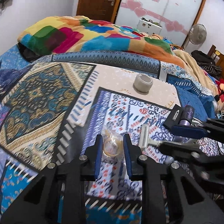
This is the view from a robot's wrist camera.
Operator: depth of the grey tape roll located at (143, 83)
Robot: 0.191 metres
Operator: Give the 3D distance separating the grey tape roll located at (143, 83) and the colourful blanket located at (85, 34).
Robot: 0.378 metres
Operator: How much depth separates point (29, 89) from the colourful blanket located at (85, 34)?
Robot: 0.203 metres
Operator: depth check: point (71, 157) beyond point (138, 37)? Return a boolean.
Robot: false
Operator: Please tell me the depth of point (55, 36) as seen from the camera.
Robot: 0.317 metres
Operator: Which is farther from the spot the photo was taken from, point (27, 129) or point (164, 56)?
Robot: point (164, 56)
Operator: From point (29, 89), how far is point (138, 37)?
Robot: 0.436 metres
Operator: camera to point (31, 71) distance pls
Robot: 0.196 metres
